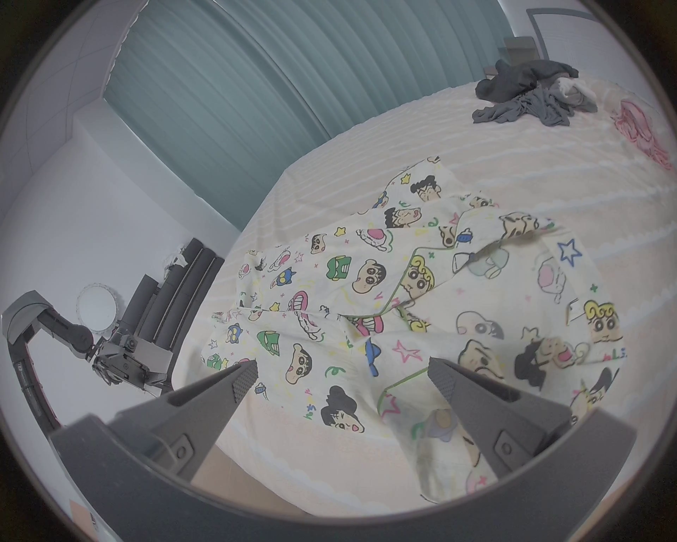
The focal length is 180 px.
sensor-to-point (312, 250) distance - 34.6 centimeters
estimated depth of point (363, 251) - 27.0 centimeters
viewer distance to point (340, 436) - 14.0 centimeters
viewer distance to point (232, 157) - 148.1 centimeters
